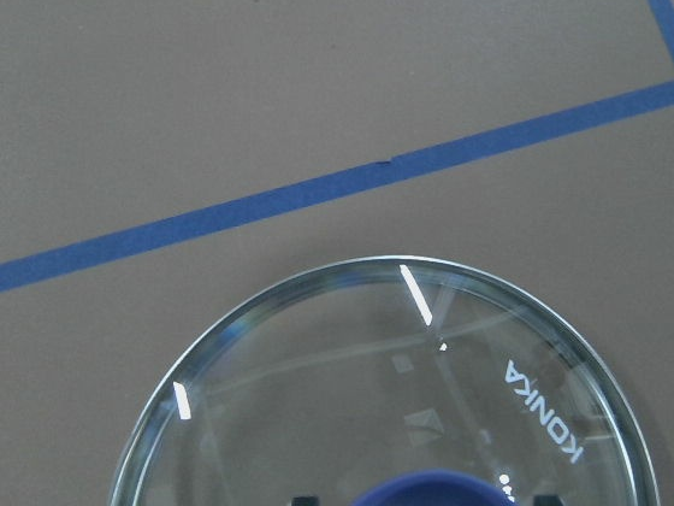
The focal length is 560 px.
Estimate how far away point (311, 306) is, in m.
0.205
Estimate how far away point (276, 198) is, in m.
0.214
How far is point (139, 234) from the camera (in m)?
0.208
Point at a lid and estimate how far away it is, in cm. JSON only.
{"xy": [376, 380], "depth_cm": 20.2}
